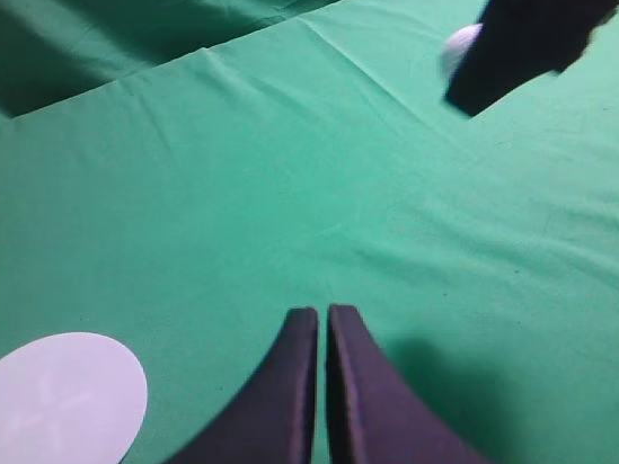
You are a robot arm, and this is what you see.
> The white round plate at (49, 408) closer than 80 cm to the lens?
Yes
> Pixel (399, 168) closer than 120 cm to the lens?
Yes
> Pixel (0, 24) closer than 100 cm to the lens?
Yes
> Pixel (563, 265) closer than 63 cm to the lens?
Yes
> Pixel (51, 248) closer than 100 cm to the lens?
Yes
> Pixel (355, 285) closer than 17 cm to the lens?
No
